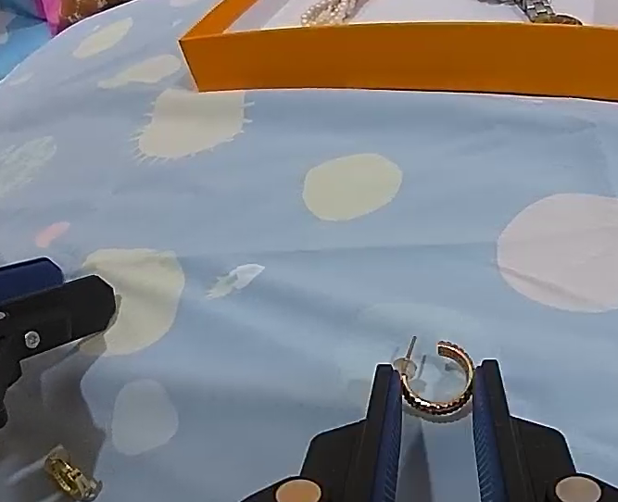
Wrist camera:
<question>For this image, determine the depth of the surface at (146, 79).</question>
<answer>31.6 centimetres.</answer>
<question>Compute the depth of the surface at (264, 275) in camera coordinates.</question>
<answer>18.1 centimetres.</answer>
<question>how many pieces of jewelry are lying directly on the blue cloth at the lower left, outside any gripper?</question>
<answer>There is one, a small gold-coloured piece.</answer>
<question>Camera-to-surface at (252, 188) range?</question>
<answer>21.3 centimetres.</answer>
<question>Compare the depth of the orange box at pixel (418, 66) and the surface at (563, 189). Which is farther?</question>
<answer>The orange box at pixel (418, 66).</answer>
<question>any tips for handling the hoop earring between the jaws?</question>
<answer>Grip gently, avoid bending the post.</answer>
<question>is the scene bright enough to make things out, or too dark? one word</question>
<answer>Bright</answer>
